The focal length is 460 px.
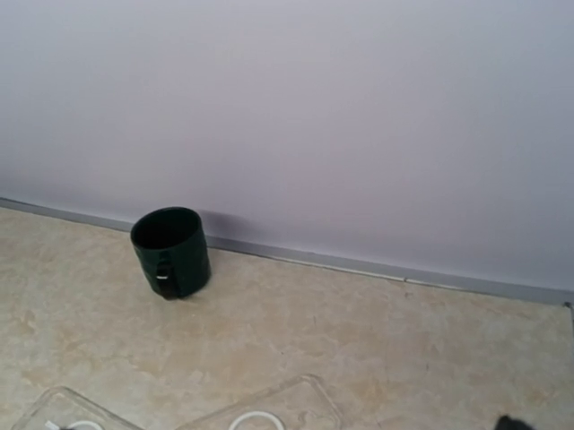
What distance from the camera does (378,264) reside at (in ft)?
1.967

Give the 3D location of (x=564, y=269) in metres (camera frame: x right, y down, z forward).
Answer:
(0.350, 0.067, 0.512)

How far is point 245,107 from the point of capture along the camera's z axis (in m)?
0.546

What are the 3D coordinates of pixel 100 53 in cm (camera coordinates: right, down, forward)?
(-24.6, -21.8, 57.2)

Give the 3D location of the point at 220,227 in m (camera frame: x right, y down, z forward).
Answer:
(-0.093, 0.019, 0.677)

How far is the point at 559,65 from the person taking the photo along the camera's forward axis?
39.3cm

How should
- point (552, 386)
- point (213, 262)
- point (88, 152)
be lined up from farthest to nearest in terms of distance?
point (88, 152) > point (213, 262) > point (552, 386)

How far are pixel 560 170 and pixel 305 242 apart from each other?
1.110ft

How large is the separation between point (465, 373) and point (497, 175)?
218mm

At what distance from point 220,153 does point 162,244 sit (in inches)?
5.60

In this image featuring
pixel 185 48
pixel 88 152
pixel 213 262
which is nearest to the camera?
pixel 185 48

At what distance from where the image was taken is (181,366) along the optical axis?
482 mm

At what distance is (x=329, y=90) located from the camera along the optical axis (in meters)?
0.496

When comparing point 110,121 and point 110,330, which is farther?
point 110,121

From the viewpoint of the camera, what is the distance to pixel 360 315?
0.522m

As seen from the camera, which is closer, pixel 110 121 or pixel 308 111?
pixel 308 111

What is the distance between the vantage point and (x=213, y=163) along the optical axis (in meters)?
0.612

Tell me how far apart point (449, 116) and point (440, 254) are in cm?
18.9

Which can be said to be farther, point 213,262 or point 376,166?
point 213,262

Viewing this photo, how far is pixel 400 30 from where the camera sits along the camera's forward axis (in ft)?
1.418

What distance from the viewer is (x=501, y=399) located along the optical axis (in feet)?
1.347

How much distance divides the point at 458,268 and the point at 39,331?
547 mm

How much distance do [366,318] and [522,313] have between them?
0.187 meters
